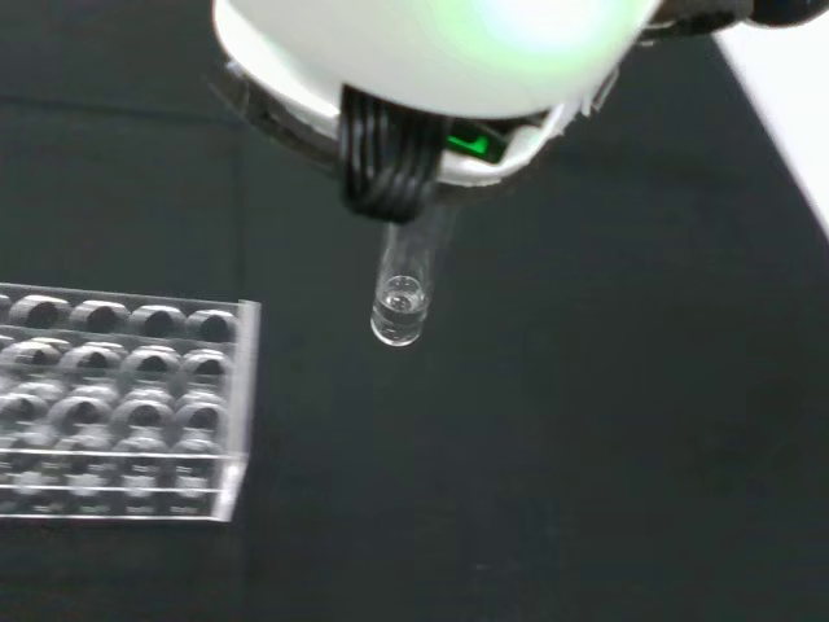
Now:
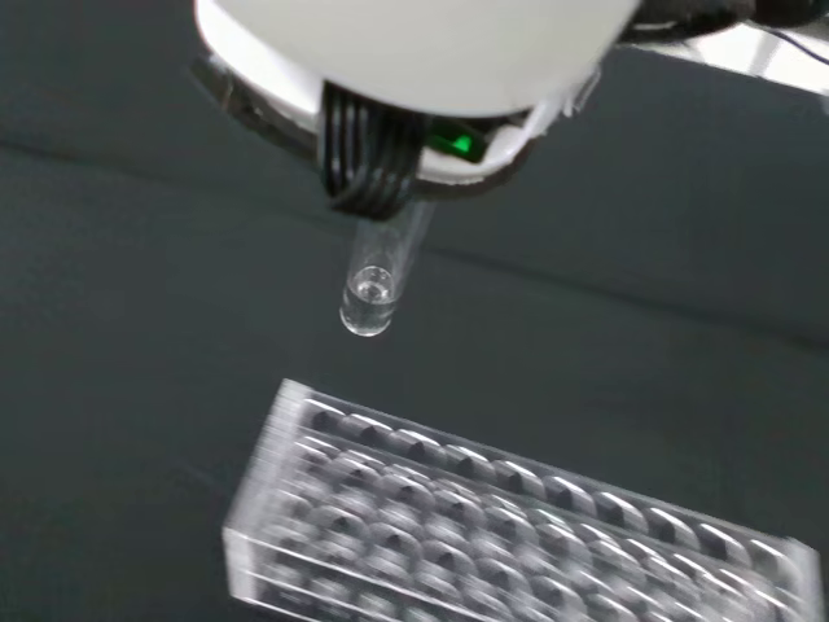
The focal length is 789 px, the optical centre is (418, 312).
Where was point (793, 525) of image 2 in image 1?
[279, 298]
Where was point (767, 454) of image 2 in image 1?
[256, 239]
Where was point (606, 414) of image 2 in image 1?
[79, 229]
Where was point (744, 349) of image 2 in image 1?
[237, 145]
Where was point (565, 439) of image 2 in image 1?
[27, 262]
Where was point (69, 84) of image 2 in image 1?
out of view
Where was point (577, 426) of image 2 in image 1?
[42, 247]
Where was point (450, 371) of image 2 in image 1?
out of view
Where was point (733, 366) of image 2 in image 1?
[225, 162]
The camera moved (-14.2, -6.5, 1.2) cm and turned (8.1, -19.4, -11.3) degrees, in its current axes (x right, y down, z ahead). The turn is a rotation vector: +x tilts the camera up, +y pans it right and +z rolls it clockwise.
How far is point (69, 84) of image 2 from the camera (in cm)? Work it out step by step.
Same point in image 1: out of view, so can't triangulate
Depth by eye ≈ 61.2 cm
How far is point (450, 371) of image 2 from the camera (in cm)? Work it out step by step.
Same point in image 1: out of view, so can't triangulate
Depth by eye ≈ 49.4 cm
